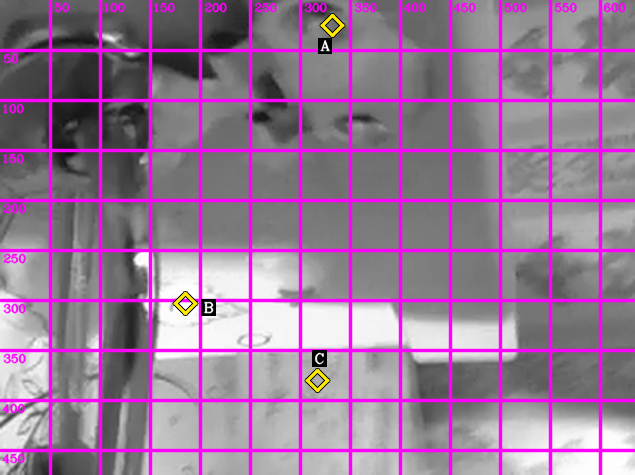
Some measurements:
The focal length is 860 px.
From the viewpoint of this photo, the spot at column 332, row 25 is 0.062 m away.
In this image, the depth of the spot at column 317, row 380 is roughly 0.328 m.
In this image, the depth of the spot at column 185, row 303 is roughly 0.122 m.
